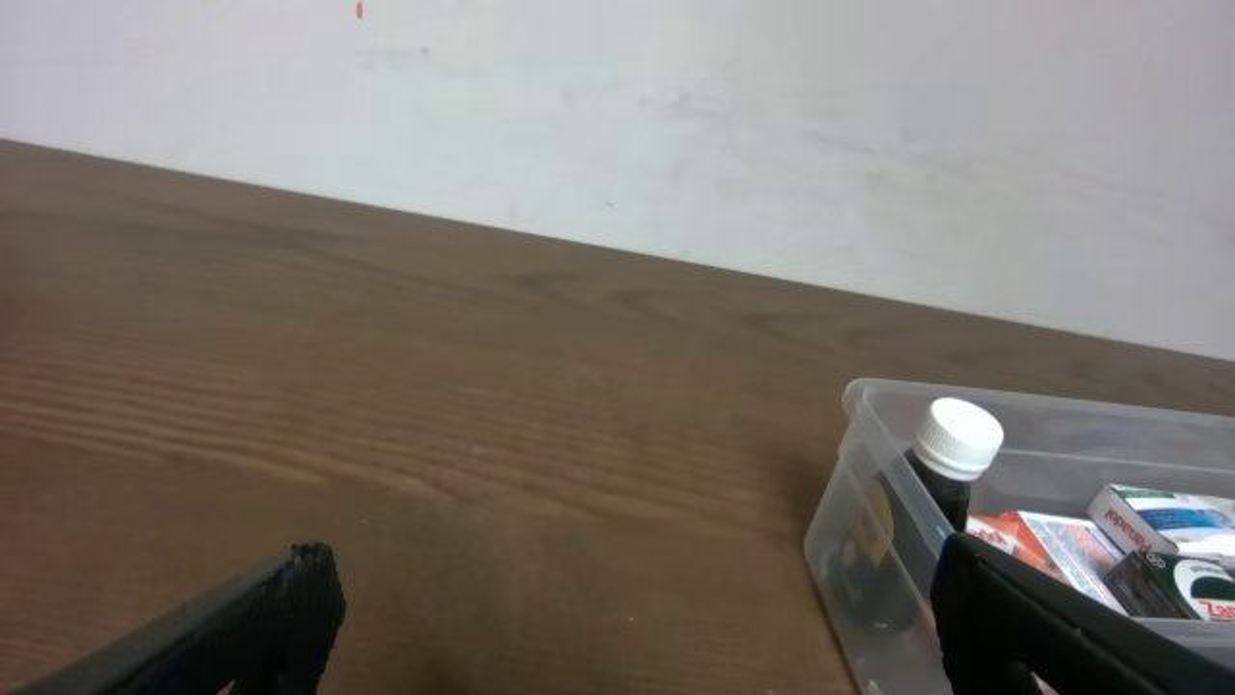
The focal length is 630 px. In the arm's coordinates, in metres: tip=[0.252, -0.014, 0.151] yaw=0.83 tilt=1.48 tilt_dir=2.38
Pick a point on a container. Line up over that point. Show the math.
Container: pixel (1083, 444)
Spot straight below the gripper: below the image
Gap right in the image ≈ 0.279 m
Gap up in the image ≈ 0.200 m
Image right, in the arm's axes = (cos(yaw), sin(yaw)) = (cos(0.83), sin(0.83)) = (0.675, 0.738)
Image up, in the arm's axes = (-sin(yaw), cos(yaw)) = (-0.738, 0.675)
Move = gap right * image right + gap up * image up = 0.279 * (0.675, 0.738) + 0.200 * (-0.738, 0.675) = (0.041, 0.341) m
Target = tip + move = (0.252, -0.014) + (0.041, 0.341) = (0.293, 0.327) m
Distance to move = sqrt(0.041^2 + 0.341^2) = 0.343 m
Lined up to begin with (within 0.02 m)? 0.343 >= 0.02, so no
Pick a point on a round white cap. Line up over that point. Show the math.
Round white cap: pixel (958, 441)
Spot straight below the gripper: below the image
Gap right in the image ≈ 0.149 m
Gap up in the image ≈ 0.130 m
Image right, in the arm's axes = (cos(yaw), sin(yaw)) = (cos(0.83), sin(0.83)) = (0.675, 0.738)
Image up, in the arm's axes = (-sin(yaw), cos(yaw)) = (-0.738, 0.675)
Move = gap right * image right + gap up * image up = 0.149 * (0.675, 0.738) + 0.130 * (-0.738, 0.675) = (0.005, 0.198) m
Target = tip + move = (0.252, -0.014) + (0.005, 0.198) = (0.257, 0.184) m
Distance to move = sqrt(0.005^2 + 0.198^2) = 0.198 m
Lined up to begin with (within 0.02 m)? 0.198 >= 0.02, so no
